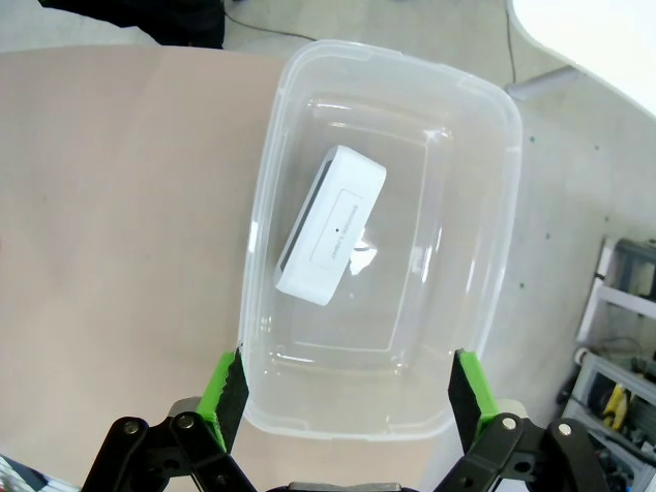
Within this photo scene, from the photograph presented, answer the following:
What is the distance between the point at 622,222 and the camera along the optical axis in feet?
4.829

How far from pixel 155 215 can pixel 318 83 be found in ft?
0.675

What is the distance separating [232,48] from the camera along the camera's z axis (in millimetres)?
1167

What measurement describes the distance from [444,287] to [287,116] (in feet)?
0.806

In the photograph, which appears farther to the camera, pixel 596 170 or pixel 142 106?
pixel 596 170

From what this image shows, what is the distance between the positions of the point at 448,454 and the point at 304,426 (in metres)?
1.434

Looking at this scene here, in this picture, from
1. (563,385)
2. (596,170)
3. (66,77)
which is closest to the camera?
(66,77)

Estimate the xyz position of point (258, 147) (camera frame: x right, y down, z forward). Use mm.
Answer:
(-69, -98, 359)

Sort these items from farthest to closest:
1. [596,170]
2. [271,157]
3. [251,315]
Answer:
1. [596,170]
2. [251,315]
3. [271,157]

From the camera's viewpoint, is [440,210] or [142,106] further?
[440,210]

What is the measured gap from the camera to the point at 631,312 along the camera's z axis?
1.568 meters

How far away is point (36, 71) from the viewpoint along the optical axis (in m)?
0.306

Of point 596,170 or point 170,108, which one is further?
point 596,170

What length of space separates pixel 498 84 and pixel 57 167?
4.930 feet

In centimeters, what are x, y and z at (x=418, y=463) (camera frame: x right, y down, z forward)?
(12.4, 29.7, 44.3)

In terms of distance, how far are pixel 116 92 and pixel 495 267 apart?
41.2 centimetres

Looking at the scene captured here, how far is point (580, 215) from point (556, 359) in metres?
0.692

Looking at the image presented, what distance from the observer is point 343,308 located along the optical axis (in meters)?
0.393

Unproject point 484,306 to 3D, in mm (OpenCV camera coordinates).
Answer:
(144, 55, 322)

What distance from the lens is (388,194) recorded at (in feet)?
1.254

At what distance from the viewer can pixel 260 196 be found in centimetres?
26.6

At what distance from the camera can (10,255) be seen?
33.2 centimetres

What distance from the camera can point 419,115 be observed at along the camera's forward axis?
36.9 centimetres
